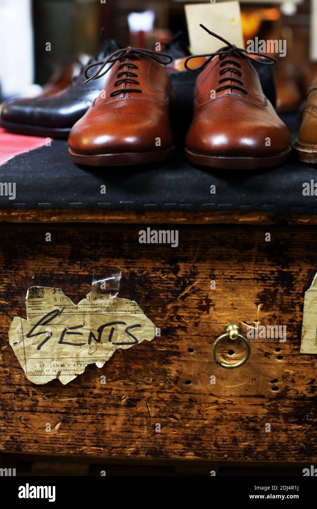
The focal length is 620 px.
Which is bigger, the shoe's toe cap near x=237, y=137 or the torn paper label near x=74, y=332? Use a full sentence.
Size-wise, of the torn paper label near x=74, y=332 and the shoe's toe cap near x=237, y=137, the bigger one is the torn paper label.
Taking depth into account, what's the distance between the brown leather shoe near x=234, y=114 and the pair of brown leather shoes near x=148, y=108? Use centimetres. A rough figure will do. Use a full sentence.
The actual distance between the brown leather shoe near x=234, y=114 and the pair of brown leather shoes near x=148, y=108 is close to 9 centimetres.
